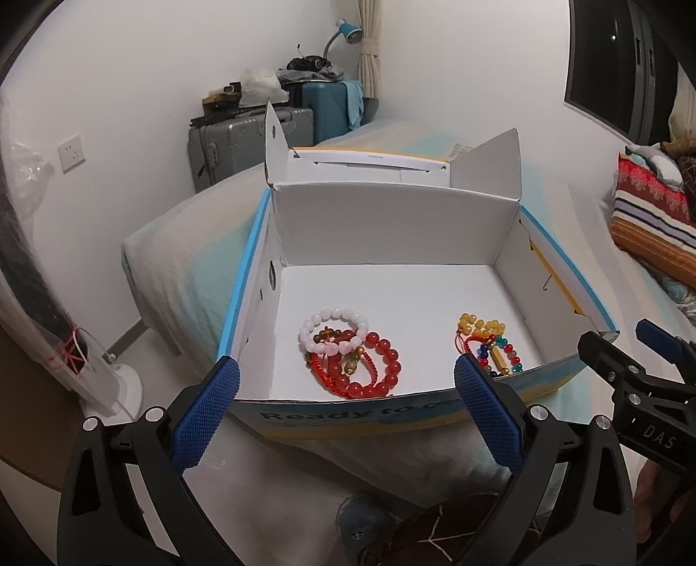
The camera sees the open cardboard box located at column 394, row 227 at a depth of 13.0 inches.
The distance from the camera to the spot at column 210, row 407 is 3.1 inches.
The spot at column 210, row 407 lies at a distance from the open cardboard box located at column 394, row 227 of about 11.7 inches.
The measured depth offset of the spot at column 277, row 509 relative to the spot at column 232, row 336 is 13.5 inches.
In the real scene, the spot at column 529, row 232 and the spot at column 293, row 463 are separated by 29.0 inches, point to point.
